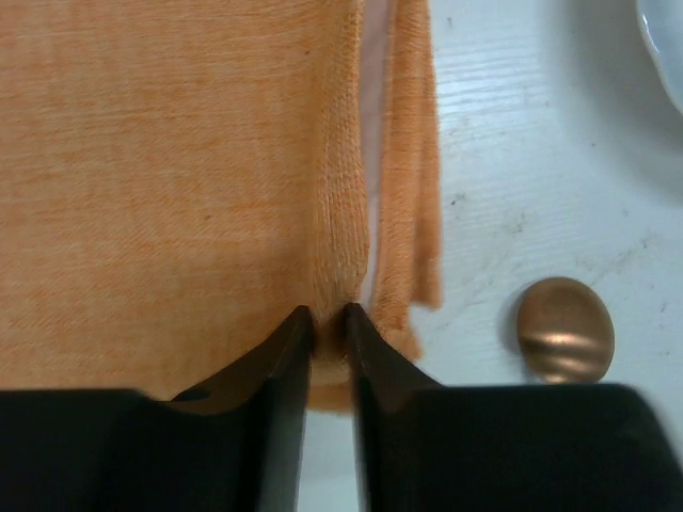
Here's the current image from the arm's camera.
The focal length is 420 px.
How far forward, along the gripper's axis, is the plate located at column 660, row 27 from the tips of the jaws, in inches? 3 in
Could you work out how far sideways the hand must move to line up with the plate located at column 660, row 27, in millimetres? right by 121 mm
